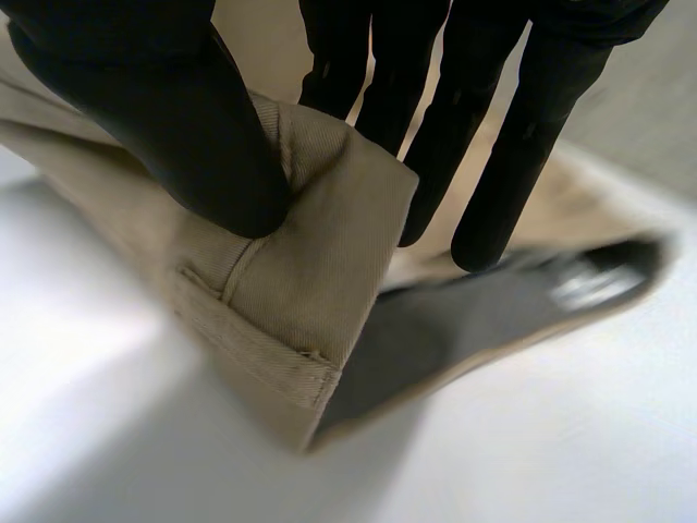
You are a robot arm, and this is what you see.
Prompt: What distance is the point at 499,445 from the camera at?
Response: 199 millimetres.

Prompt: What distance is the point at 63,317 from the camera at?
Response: 214 millimetres.

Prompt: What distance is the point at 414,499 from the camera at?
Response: 176 millimetres.

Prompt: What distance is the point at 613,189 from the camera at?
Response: 525 millimetres.

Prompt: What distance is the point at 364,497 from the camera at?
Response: 174 millimetres.

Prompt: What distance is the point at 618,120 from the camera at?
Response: 592 millimetres.

